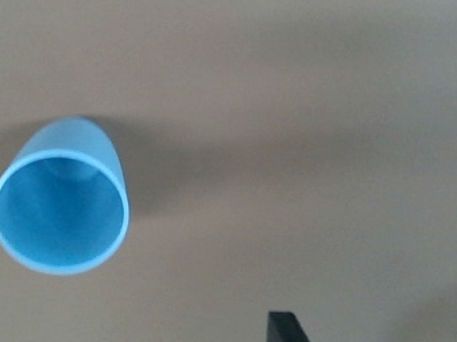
How far ahead of the fingertips is the cup at (61,199), measured along the gripper's pointing direction (centimetres)? Just the number.
Answer: 21.6
Looking at the image, how far left or right of the fingertips is the cup at (61,199) (centimetres)? Just the number. Positive means right.
Answer: -5.4
